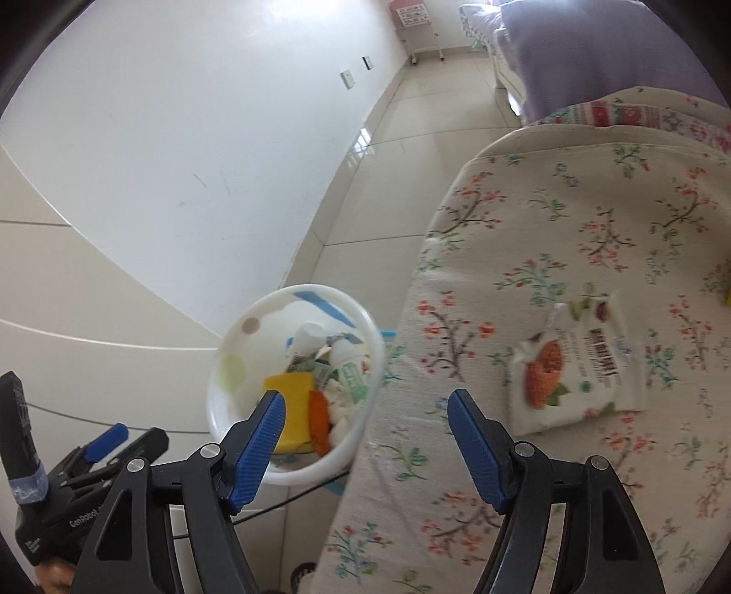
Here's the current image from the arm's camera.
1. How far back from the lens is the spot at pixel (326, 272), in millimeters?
Somewhere near 730 mm.
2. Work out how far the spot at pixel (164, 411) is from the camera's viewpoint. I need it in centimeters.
The depth is 28 cm.
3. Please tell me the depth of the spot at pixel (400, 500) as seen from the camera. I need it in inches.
I'd say 5 in.
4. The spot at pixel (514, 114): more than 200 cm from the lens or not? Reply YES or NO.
NO
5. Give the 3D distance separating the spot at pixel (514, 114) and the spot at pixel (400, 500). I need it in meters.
1.32 m or so.
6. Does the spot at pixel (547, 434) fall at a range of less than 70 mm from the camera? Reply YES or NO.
NO
